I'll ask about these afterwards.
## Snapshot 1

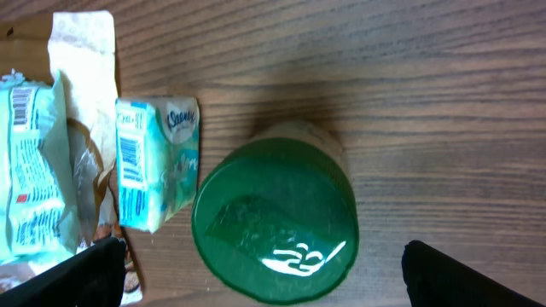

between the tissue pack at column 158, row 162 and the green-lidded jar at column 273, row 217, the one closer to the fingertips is the green-lidded jar.
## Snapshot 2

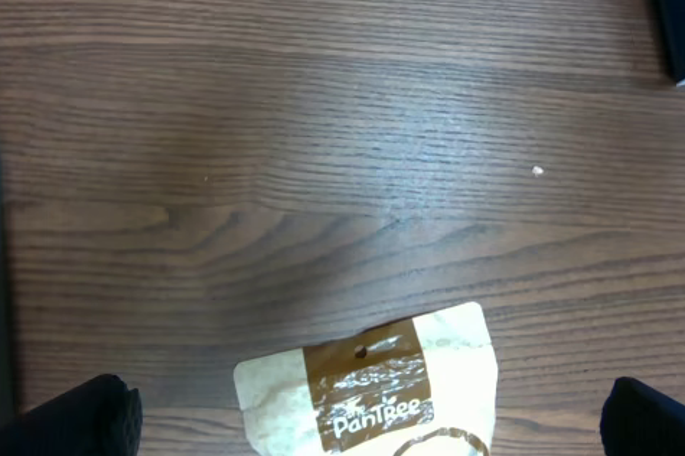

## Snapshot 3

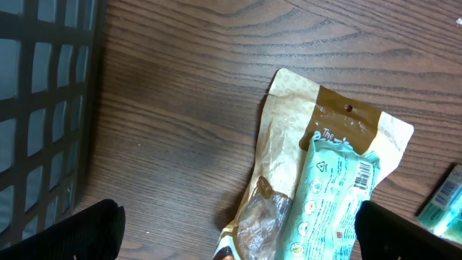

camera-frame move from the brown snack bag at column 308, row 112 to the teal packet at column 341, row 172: 1 inch right, 2 inches down and 0 inches back
